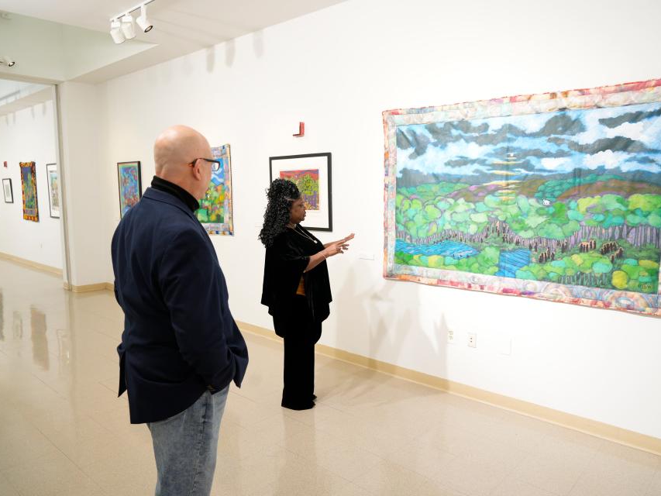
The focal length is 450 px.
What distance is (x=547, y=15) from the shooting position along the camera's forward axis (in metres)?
2.96

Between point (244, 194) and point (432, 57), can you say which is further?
point (244, 194)

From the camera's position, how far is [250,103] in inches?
201

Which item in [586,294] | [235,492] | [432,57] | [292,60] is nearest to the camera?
[235,492]

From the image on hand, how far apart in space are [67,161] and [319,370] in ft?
19.5

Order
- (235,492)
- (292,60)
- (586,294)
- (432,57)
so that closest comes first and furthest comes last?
(235,492)
(586,294)
(432,57)
(292,60)

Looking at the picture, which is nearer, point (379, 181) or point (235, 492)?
point (235, 492)

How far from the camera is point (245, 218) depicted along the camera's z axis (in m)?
5.41

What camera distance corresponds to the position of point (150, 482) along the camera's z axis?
2556mm

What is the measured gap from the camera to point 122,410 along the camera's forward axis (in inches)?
137

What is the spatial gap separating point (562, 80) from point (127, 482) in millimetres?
3658

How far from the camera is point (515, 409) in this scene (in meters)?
3.31

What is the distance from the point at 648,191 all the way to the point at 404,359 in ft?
7.39

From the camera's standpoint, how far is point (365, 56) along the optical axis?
397 centimetres

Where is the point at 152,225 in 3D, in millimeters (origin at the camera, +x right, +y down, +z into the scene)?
(-604, -75, 1531)

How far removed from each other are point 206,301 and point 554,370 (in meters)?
2.64

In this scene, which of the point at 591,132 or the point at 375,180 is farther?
the point at 375,180

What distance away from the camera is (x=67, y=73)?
7.22 m

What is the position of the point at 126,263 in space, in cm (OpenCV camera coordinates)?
(-75, 6, 166)

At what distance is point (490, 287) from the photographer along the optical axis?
3.35 m

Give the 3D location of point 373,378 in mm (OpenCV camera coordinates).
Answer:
(384, 1169, 3984)

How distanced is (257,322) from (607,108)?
409cm

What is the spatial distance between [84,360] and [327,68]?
3.75 meters
